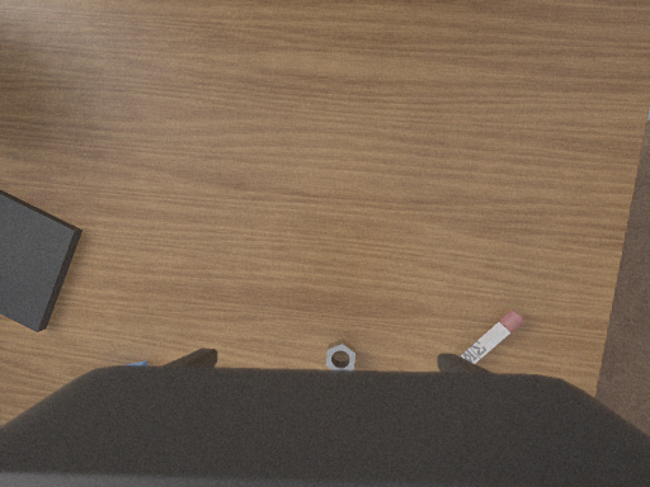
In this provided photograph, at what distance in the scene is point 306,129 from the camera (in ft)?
0.633

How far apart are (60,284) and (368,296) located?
7.45 inches

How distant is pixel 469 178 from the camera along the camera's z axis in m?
0.188

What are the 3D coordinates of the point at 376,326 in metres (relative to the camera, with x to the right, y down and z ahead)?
(0.030, 0.048, 0.201)

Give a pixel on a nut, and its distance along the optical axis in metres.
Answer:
(344, 348), 0.195 metres

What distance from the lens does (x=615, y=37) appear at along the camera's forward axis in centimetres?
17.5

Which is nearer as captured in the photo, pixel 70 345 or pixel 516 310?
pixel 516 310

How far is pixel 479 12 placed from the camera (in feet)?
0.588

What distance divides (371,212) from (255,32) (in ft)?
0.386

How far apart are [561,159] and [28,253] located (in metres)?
0.309

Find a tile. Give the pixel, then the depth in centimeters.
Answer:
[32, 260], 20.9 centimeters

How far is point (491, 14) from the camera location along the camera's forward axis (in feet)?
0.587

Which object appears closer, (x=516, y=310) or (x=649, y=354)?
(x=516, y=310)

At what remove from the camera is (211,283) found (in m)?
0.207

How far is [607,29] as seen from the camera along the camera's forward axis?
175mm

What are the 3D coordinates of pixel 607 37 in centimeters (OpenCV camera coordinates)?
(14.3, -10.5, 17.5)

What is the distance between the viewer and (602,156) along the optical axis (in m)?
0.181

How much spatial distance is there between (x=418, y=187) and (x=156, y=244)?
15.7 centimetres

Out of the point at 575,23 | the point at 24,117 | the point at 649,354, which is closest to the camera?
the point at 575,23
